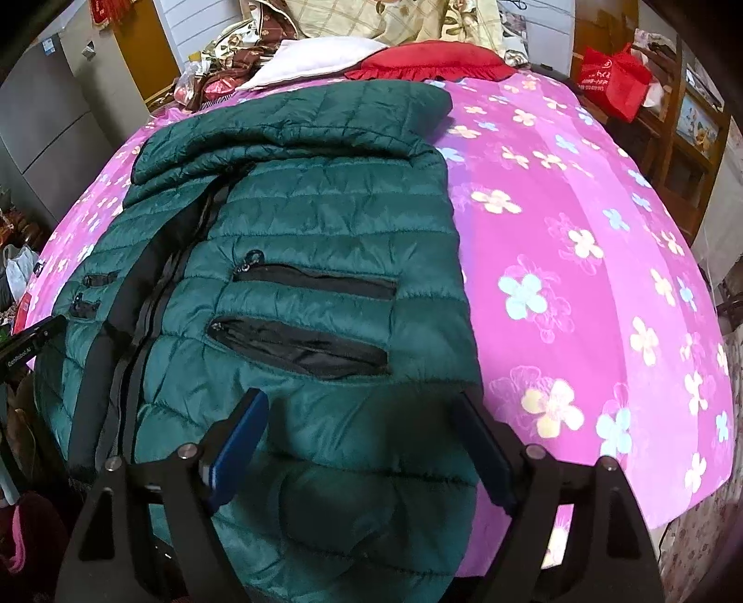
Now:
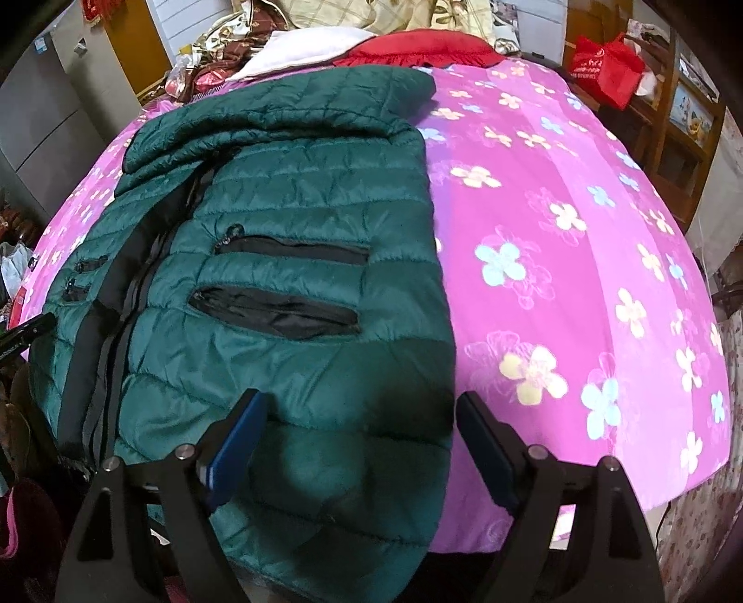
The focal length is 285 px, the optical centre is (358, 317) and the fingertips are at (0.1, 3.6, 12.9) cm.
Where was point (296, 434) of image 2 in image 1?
[329, 475]
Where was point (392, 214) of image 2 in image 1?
[419, 247]
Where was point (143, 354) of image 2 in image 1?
[160, 384]
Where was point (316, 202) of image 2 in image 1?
[340, 229]
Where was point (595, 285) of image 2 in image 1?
[611, 315]
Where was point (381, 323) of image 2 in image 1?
[411, 363]
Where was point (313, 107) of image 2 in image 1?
[332, 125]
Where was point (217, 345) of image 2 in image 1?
[242, 383]
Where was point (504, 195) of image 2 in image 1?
[524, 221]
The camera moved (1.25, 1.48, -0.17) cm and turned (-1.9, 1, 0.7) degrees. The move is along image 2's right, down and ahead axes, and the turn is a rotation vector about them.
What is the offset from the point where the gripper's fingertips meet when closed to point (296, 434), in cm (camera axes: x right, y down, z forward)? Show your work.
Same point in image 1: (329, 475)
Lens distortion: too large to triangulate
Estimated depth ≈ 11.3 cm
Right of the camera ≈ -2.7 cm
Down from the camera ≈ 5.0 cm
Offset = (right, down, depth) - fingertips = (-2.7, 5.0, 11.3) - (0.1, 3.6, 12.9) = (-2.8, 1.4, -1.6) cm
Would closing now pinch that exact spot? maybe
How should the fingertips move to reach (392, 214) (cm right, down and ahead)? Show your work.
Same point in image 1: (419, 247)
Lens distortion: too large to triangulate
Estimated depth ≈ 16.8 cm
Right of the camera ≈ 2.1 cm
Down from the camera ≈ -6.3 cm
Offset = (right, down, depth) - fingertips = (2.1, -6.3, 16.8) - (0.1, 3.6, 12.9) = (2.0, -9.9, 3.9) cm
Would closing now pinch that exact spot? no
